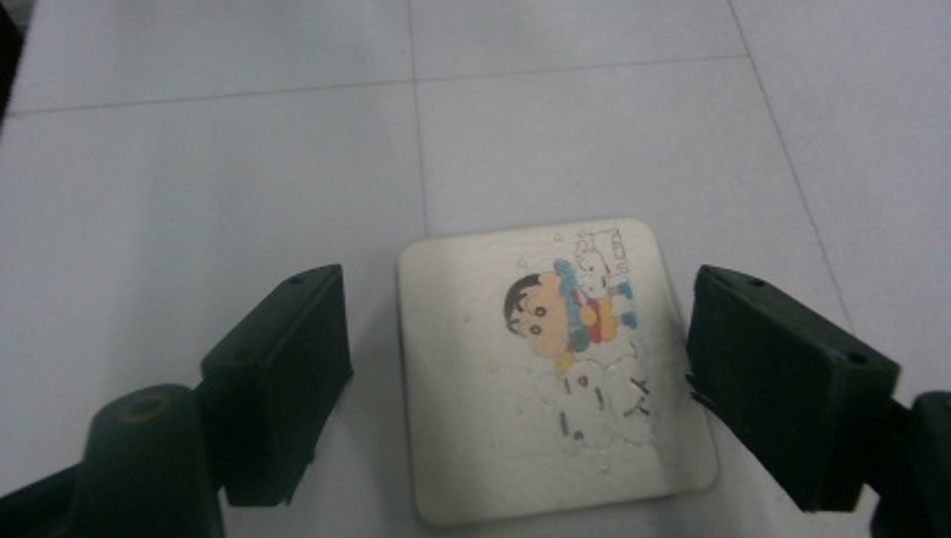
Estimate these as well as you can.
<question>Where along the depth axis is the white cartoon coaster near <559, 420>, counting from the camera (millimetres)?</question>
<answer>94 mm.</answer>
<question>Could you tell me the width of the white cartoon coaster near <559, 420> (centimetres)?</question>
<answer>I'd put it at 5.7 cm.</answer>
